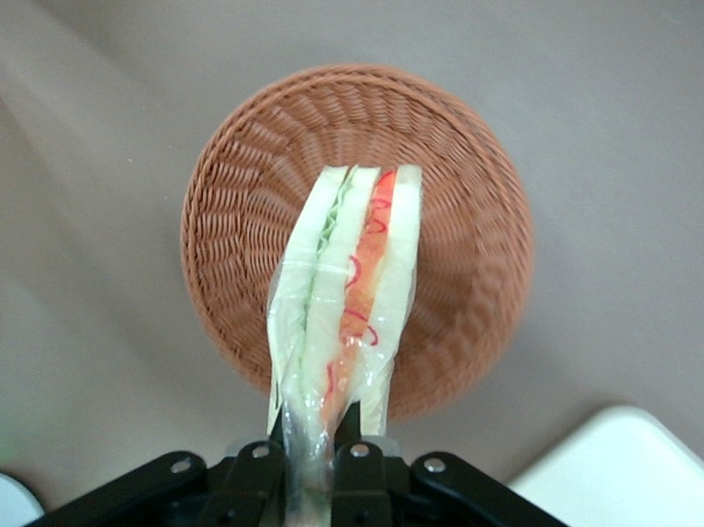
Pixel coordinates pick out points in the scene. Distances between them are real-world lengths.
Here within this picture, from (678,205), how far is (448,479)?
1.173 feet

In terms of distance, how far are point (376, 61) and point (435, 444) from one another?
0.356 m

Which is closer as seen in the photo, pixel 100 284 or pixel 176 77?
pixel 176 77

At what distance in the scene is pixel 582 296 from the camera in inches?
14.86

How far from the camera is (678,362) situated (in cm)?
36.8

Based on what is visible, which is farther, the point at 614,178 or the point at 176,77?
the point at 176,77

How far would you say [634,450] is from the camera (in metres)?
0.384

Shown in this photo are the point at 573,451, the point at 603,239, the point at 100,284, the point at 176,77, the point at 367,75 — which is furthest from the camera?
the point at 100,284

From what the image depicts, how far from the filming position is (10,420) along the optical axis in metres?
0.544

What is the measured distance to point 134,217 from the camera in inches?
18.26

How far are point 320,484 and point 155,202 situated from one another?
1.318 feet

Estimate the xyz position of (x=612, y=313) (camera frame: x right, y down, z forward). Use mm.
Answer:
(221, 42, 374)

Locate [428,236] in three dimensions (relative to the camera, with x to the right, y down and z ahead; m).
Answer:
(0.066, -0.023, 0.384)

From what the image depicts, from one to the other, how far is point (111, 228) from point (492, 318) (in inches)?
15.42

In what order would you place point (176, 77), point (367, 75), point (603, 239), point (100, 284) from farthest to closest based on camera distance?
1. point (100, 284)
2. point (176, 77)
3. point (603, 239)
4. point (367, 75)

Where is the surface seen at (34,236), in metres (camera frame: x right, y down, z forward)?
(-0.351, -0.029, 0.496)

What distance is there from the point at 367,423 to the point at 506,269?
0.239 metres

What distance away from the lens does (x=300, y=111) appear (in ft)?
1.225

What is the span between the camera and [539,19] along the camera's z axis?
0.354 m

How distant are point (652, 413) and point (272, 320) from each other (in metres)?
0.382

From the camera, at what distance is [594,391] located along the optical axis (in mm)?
387

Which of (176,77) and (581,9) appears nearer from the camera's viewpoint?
(581,9)

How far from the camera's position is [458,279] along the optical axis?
1.262 ft
